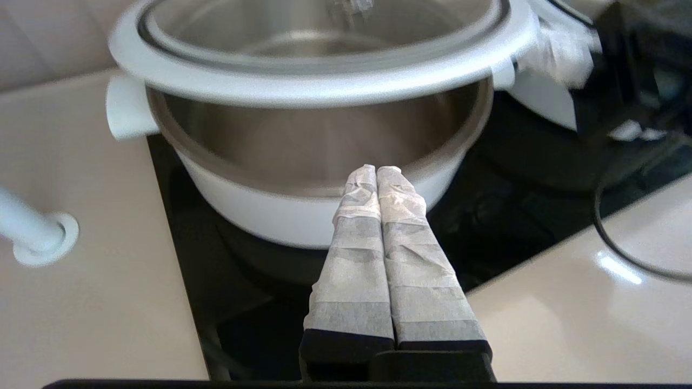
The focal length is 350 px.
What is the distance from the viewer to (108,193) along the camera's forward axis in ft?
1.22

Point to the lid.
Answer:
(303, 80)

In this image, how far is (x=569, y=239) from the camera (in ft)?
1.26

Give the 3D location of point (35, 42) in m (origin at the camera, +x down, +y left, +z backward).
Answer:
(-0.194, 0.385, -0.427)

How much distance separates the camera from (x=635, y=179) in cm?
43.1

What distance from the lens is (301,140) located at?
1.316ft

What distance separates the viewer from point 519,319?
335mm

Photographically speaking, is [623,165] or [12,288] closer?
[12,288]

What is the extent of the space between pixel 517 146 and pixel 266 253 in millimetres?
338

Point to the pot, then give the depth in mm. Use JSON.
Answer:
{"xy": [270, 215], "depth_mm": 296}

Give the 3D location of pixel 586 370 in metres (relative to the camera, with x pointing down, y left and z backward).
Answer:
(0.153, -0.214, -0.313)

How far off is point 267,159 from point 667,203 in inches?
18.51

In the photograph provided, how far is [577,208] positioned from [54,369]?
0.54 m

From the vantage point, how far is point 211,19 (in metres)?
0.36

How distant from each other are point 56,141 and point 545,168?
1.921 feet

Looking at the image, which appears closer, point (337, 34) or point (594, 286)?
point (594, 286)

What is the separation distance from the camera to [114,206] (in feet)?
1.20

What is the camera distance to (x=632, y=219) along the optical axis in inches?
15.73
